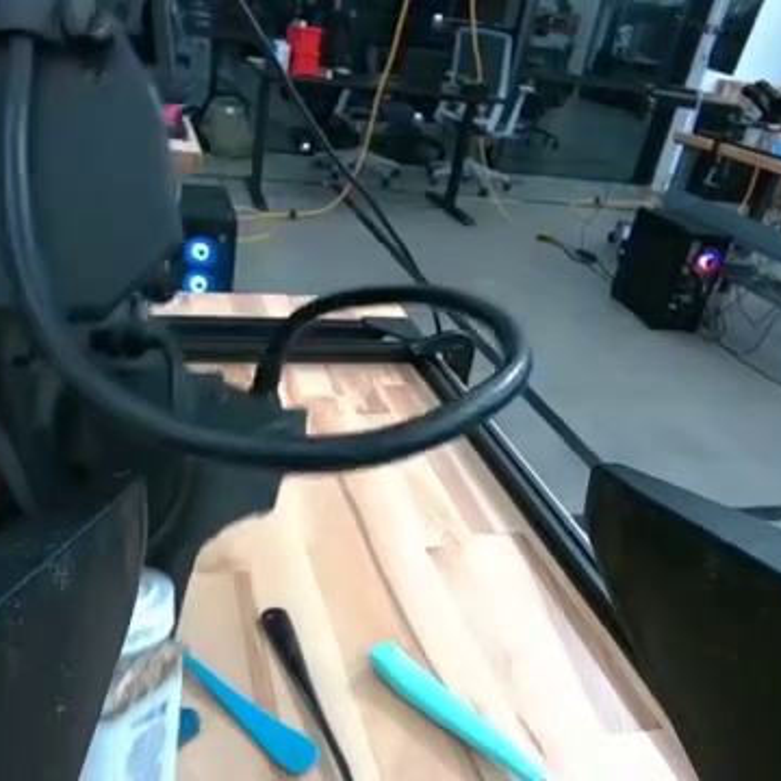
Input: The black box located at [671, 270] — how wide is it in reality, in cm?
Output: 48.4 centimetres
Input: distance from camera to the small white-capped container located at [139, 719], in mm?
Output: 242 millimetres
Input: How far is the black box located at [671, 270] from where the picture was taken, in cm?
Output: 333.6 centimetres
